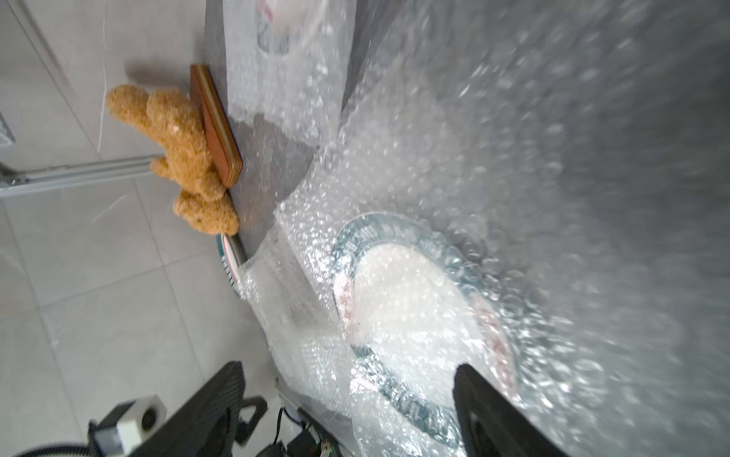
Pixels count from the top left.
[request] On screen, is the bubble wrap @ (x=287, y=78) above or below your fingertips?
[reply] above
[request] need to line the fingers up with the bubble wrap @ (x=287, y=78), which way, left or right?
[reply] left
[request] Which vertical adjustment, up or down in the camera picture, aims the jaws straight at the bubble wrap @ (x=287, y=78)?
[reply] up
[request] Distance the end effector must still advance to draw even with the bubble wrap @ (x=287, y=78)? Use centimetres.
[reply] 18.5
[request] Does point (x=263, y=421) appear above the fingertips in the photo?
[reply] no
